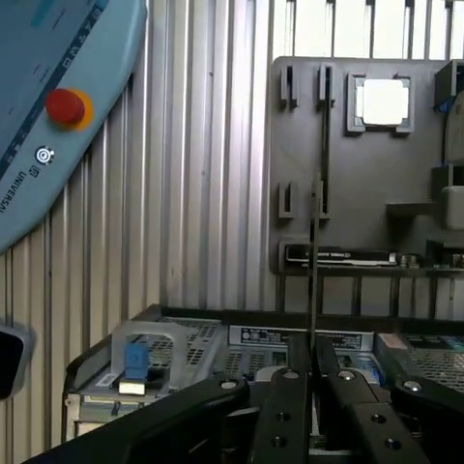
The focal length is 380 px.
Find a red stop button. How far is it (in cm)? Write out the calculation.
Pixel: (64, 106)
Edges: (64, 89), (64, 123)
Size in pixels = 123 - 89 = 34 px
Real size: about 2.9 cm
Depth = focal length * real size / size in pixels = 380 * 2.9 / 34 = 32.4 cm
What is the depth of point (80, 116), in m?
0.336
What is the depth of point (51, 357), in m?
0.389
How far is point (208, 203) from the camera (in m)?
0.386
